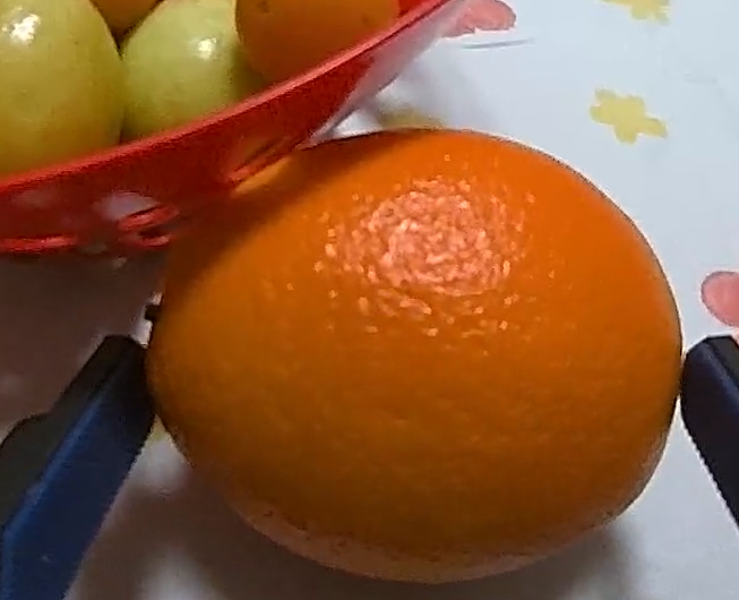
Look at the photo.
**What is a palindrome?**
A palindrome is a word or phrase that reads the same forwards and backwards.

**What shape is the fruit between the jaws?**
Rounded, slightly oval

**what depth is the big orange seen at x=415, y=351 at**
0.087m

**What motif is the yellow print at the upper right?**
Flower

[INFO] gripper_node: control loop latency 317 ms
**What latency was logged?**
317 ms

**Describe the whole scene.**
A large orange sits between the two dark blue and black jaws of a gripper. Behind it, at the upper left, is a red basket holding green and orange fruit. The white surface beneath is printed with pink and yellow shapes, some of them flowers.

